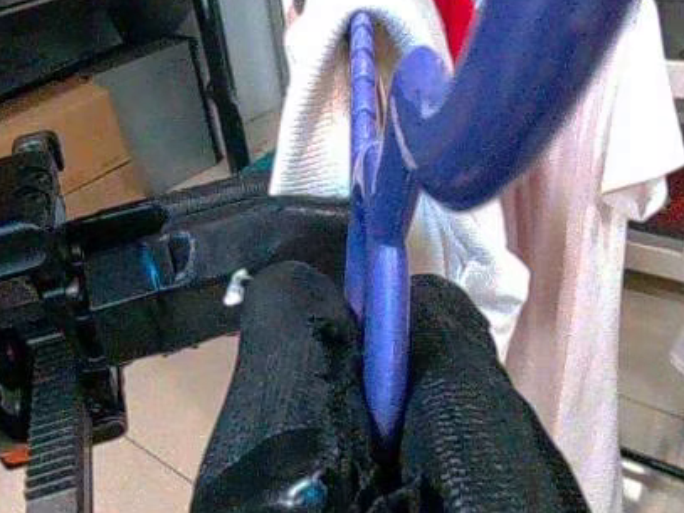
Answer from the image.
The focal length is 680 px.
Query: What's the distance from my viewpoint to the surface at x=46, y=325? Round it.
Result: ~13 cm
Query: How far does the surface at x=661, y=473 lie from the point of view of this shot? Round it.
Result: ~99 cm
Query: Looking at this photo, is the surface at x=89, y=401 or the surface at x=378, y=510 farther from where the picture was taken?
Result: the surface at x=89, y=401
Query: Work out how far the surface at x=387, y=226 is from the camera's viewpoint. Round it.
Result: ~7 cm
Query: What's the depth to the surface at x=278, y=338? Round it.
Result: ~7 cm
